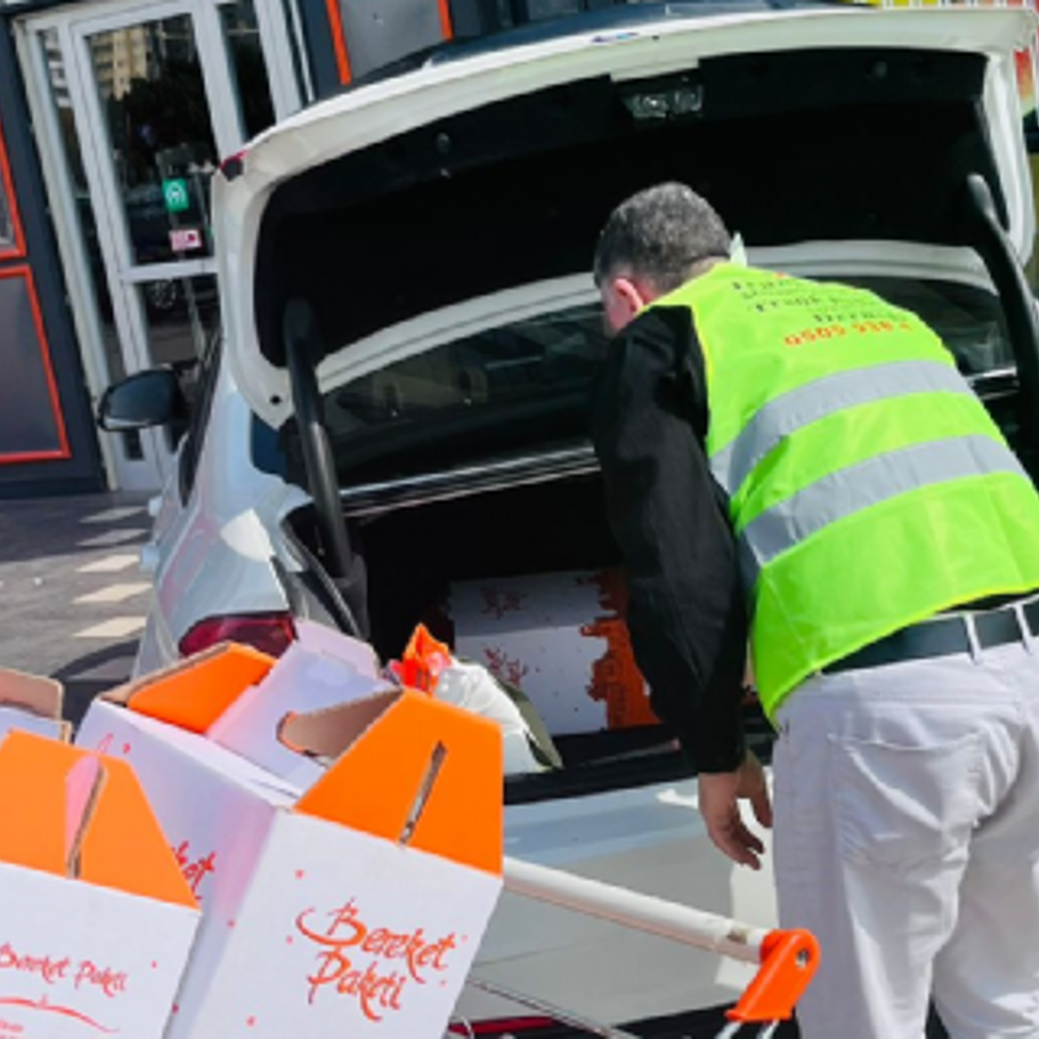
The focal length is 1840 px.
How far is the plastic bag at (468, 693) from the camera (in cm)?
302.7
